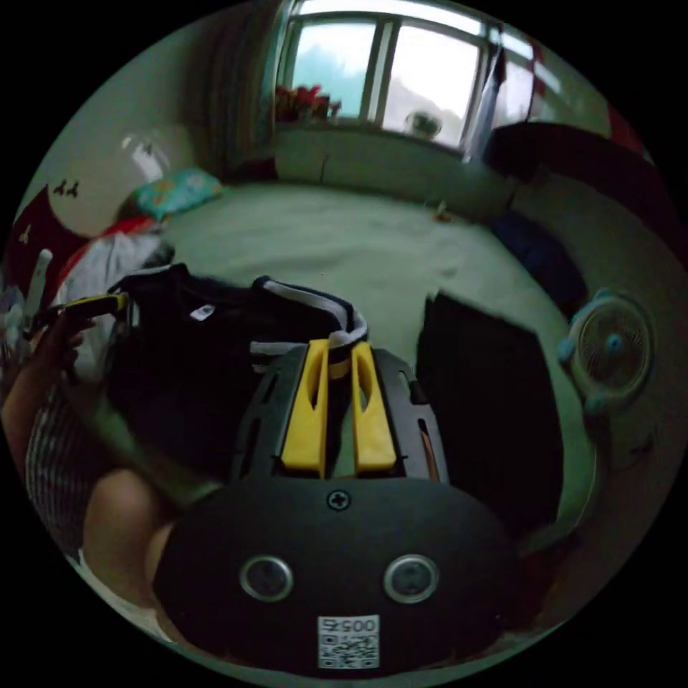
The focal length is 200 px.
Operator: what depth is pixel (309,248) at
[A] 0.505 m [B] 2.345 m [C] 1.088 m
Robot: A
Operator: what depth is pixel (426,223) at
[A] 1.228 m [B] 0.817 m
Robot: B
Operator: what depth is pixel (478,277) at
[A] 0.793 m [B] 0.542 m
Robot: B
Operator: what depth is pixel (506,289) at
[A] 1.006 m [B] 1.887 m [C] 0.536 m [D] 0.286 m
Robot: C
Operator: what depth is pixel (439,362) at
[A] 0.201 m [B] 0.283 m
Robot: B
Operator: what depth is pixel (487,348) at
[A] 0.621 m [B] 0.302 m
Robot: B
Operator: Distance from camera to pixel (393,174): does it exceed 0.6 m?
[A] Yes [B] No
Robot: A
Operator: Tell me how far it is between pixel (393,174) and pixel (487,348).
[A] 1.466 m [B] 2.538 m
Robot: A
